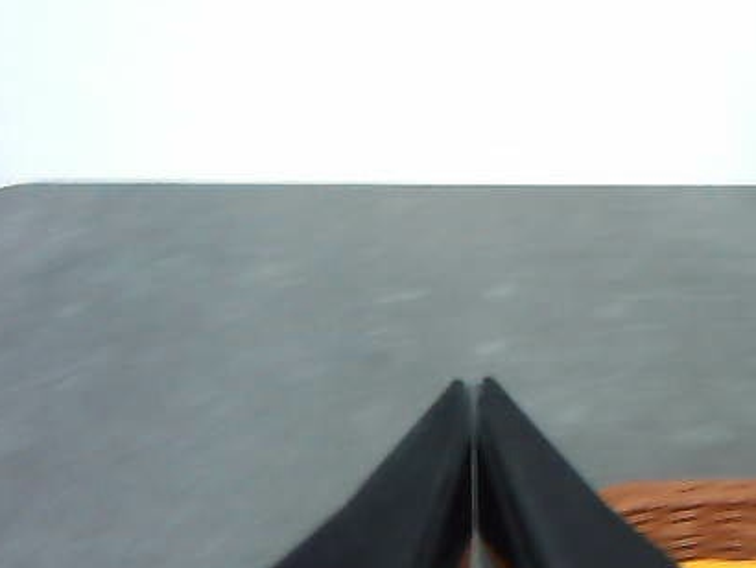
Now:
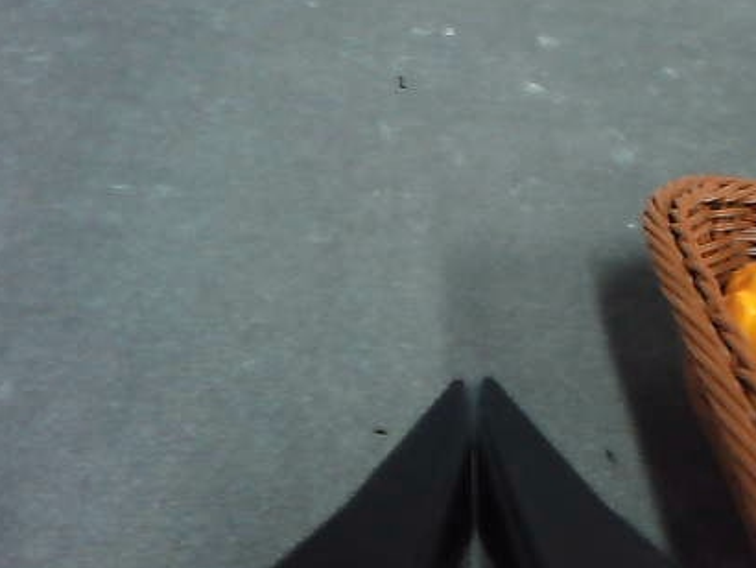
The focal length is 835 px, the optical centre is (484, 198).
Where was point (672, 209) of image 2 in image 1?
hidden
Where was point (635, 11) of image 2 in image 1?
[575, 245]
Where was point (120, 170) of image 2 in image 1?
[146, 498]
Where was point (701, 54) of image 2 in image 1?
[634, 286]
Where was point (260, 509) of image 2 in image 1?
out of view
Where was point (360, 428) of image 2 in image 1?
out of view
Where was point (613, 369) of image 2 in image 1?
out of view
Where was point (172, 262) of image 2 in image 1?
out of view
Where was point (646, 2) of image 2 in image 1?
[585, 233]
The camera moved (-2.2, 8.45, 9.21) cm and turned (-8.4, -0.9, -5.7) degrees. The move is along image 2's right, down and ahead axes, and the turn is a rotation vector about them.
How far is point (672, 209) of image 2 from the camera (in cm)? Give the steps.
In image 1: hidden, so can't triangulate
Depth ≈ 27.9 cm
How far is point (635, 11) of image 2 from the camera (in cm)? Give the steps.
In image 1: (575, 245)
Lens distortion: small
With the camera's turn undone = (575, 245) rotated by (8.4, 0.9, 5.7) degrees = (589, 132)
Parallax in y = 132 - 11 = 121 px
Pixels from centre = 132 - 198 = -66 px
Depth = (focal length · move down - pixels from centre · move ahead) / parallax = (835 · 8.45 - (-66) · 9.21) / 121 = (7055.75 - (-607.86)) / 121 = 7663.61 / 121 = 63.3 cm
